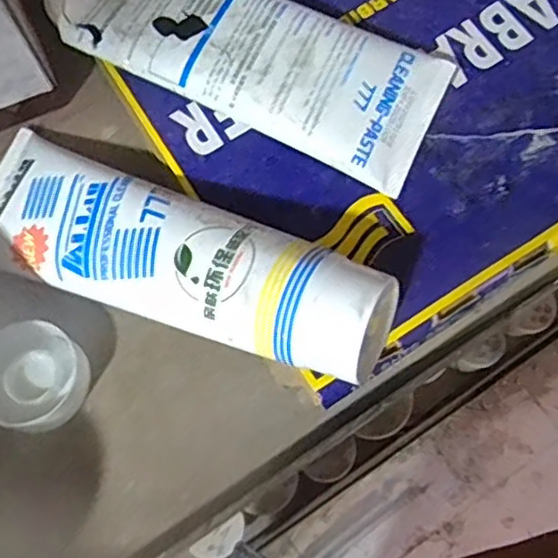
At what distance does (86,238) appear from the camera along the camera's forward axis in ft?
1.003

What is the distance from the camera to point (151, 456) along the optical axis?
31.2 cm

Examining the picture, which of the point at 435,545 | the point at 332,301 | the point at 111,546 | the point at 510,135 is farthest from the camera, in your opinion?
the point at 435,545

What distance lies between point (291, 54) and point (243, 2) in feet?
0.125

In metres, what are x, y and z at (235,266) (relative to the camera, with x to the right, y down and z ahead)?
(-0.017, -0.005, 0.273)

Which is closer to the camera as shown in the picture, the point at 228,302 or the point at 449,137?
the point at 228,302

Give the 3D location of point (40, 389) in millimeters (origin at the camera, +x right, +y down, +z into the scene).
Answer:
(-108, 50, 317)

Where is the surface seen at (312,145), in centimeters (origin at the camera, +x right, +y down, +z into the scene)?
(1.6, -6.3, 32.2)

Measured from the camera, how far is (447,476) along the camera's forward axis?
4.749 feet

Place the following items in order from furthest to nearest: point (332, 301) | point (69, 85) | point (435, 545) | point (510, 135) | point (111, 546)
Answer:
point (435, 545) → point (69, 85) → point (510, 135) → point (111, 546) → point (332, 301)

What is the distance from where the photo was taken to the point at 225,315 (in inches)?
10.96

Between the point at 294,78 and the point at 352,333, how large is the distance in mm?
130

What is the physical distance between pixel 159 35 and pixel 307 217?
0.111 m

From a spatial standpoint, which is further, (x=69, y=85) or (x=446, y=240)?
(x=69, y=85)

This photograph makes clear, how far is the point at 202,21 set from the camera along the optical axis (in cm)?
32.5

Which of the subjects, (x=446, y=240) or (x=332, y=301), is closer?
(x=332, y=301)

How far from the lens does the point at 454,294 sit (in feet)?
1.002

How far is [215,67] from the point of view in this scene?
31.9 centimetres

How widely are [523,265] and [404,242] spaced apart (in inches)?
2.20

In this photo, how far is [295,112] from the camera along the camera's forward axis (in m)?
0.318

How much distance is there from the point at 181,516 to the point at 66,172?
0.166 meters

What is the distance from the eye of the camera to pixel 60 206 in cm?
31.8

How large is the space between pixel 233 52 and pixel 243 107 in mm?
27
